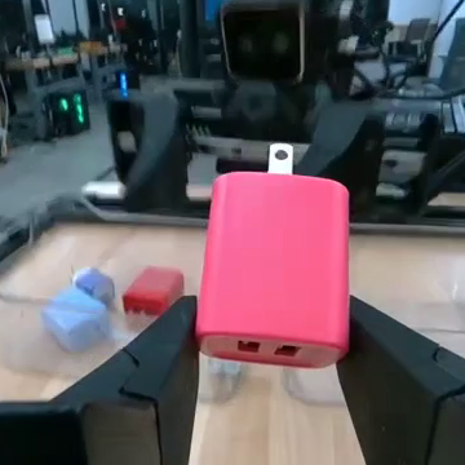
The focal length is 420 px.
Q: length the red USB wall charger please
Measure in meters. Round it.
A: 0.06 metres
